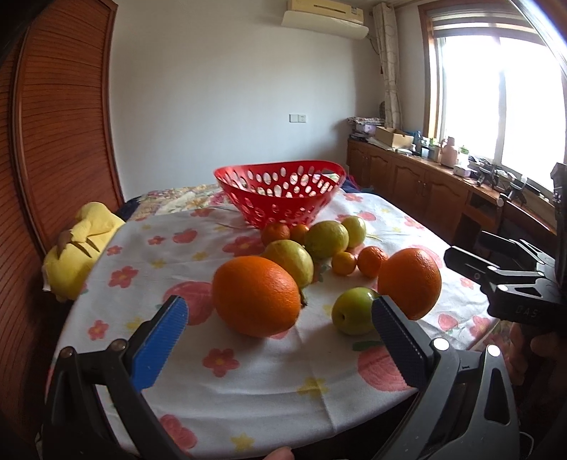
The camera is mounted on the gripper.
From the lens, the spot at [275, 157] is about 217 centimeters away.
From the lens, the spot at [142, 310] is about 23 centimeters away.
From the lens, the spot at [316, 191] is about 47 centimeters away.
